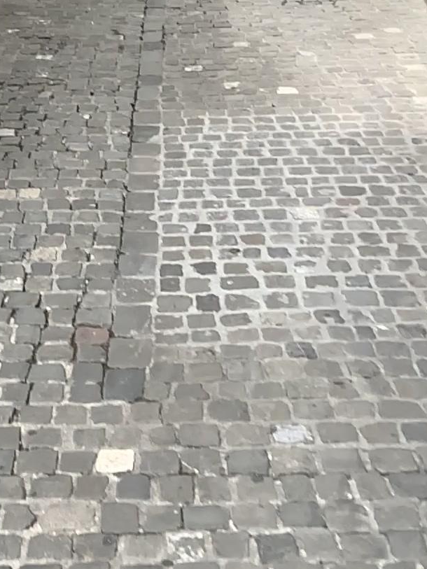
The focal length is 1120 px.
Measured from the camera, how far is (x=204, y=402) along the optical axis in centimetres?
304

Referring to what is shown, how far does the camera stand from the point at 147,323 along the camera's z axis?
3406 millimetres

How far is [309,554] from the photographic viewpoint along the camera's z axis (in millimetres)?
2497

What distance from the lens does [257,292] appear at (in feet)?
11.8

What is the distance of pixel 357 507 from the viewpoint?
2644 millimetres

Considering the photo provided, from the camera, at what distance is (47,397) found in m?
3.03

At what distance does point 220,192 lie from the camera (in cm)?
429

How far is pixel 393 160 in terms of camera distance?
4.59m

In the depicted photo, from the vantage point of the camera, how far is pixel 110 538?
99.0 inches
